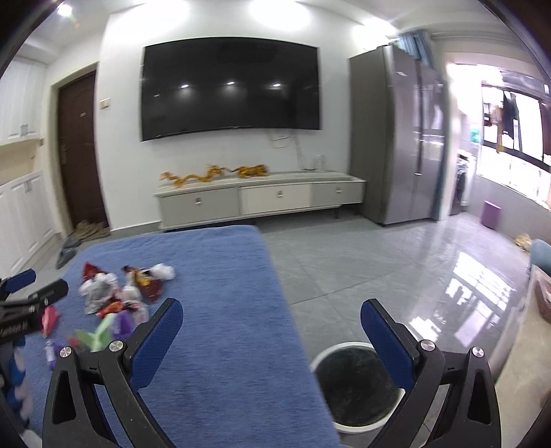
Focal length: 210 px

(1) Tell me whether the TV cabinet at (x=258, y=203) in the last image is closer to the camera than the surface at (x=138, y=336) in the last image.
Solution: no
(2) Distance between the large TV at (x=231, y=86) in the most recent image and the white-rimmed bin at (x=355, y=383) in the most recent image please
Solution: 197 cm
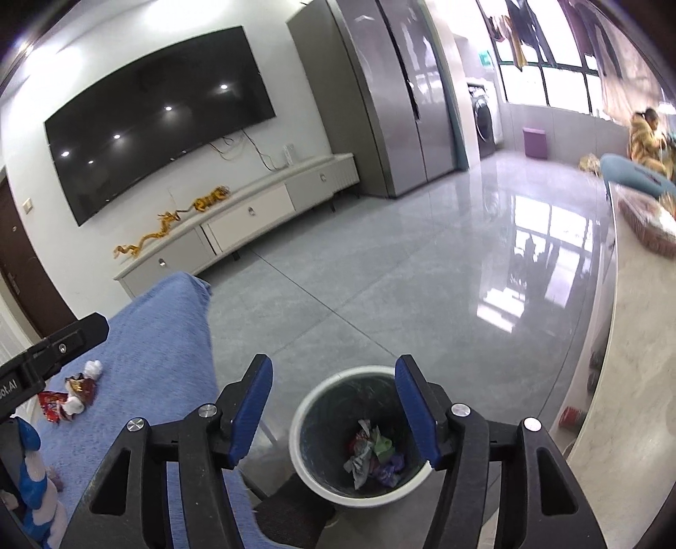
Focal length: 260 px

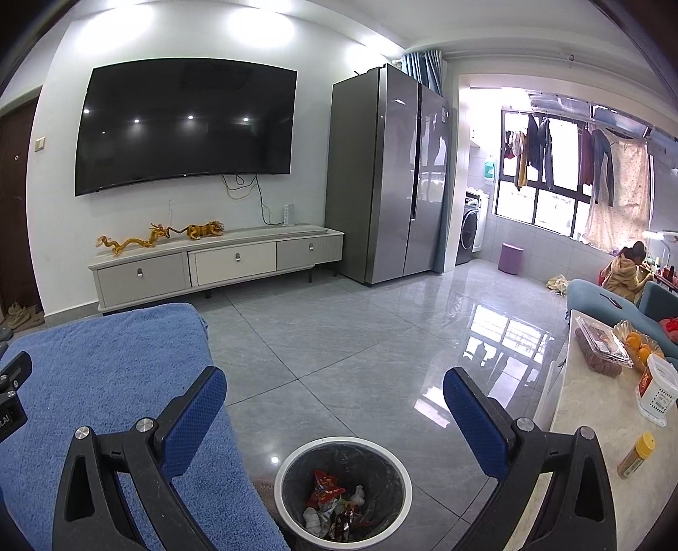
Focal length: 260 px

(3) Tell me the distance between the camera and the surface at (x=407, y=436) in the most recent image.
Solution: 79 cm
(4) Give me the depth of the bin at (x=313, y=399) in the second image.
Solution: 44 cm
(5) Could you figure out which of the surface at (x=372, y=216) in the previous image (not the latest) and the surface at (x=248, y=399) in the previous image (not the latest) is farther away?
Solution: the surface at (x=372, y=216) in the previous image (not the latest)
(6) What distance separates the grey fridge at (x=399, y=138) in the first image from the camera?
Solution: 141 cm
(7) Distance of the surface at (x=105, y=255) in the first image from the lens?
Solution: 47 cm
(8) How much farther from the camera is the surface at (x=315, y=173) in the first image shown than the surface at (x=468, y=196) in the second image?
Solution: 35 cm
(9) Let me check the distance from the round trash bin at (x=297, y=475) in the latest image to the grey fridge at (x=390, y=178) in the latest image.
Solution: 184 cm
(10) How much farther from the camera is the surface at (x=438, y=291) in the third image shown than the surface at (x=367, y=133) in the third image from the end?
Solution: 40 cm
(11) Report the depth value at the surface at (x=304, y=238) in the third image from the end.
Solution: 160 cm
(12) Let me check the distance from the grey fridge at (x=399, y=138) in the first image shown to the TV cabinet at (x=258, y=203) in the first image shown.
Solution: 135 cm
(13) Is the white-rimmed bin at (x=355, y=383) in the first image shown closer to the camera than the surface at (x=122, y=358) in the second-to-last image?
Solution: no
